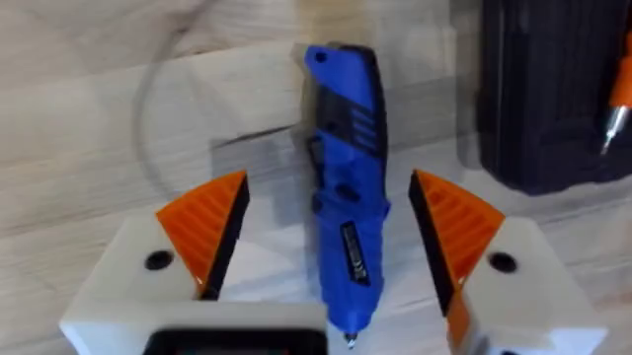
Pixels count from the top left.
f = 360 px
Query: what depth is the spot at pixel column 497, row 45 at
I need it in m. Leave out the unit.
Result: 0.234
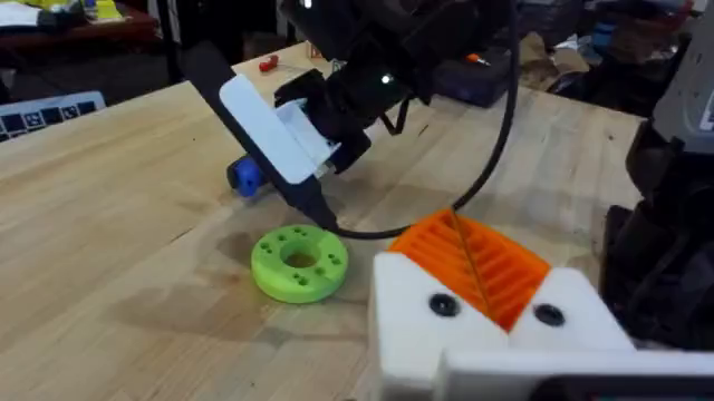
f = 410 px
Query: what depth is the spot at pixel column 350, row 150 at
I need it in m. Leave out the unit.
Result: 0.412
